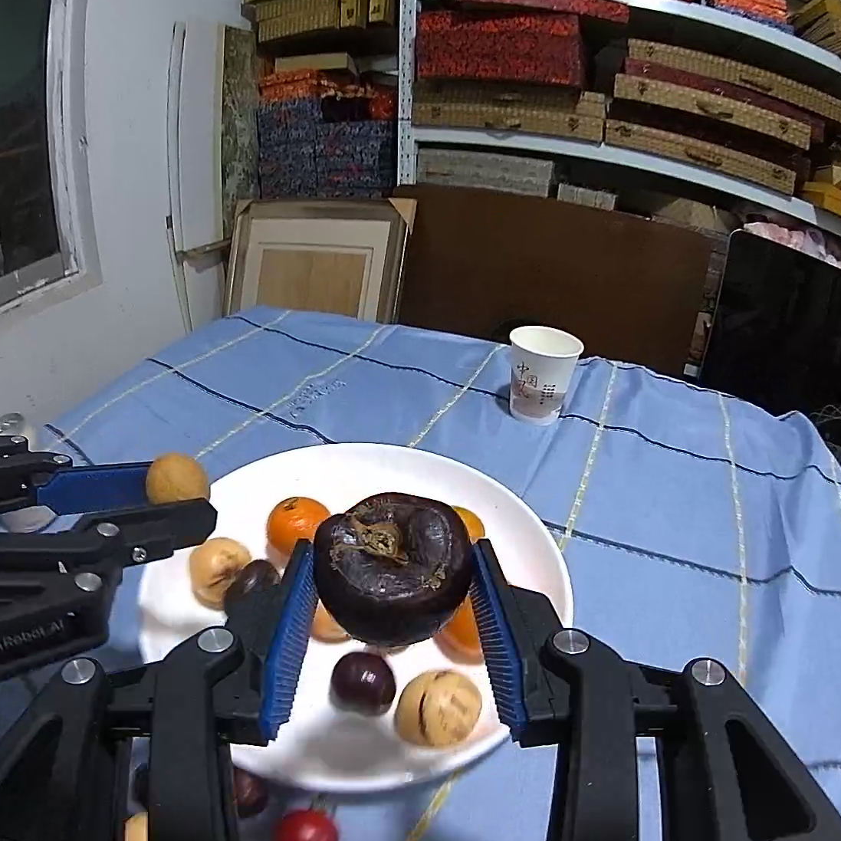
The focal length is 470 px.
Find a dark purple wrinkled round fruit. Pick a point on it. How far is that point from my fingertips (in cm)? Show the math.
Where the fingertips would meet: at (399, 563), depth: about 12.9 cm
Dark purple wrinkled round fruit: at (389, 573), depth: about 10.6 cm
Ahead = object depth - fingertip depth = 10.6 - 12.9 = -2.3 cm
Right of the fingertips: about -0.2 cm
Down from the fingertips: about -0.4 cm
Distance = sqrt(ahead^2 + right^2 + down^2) = sqrt((-2.3)^2 + (-0.2)^2 + (-0.4)^2) = 2.3 cm
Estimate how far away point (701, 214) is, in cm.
95.7
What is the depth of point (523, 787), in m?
0.185
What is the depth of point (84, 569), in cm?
10.1
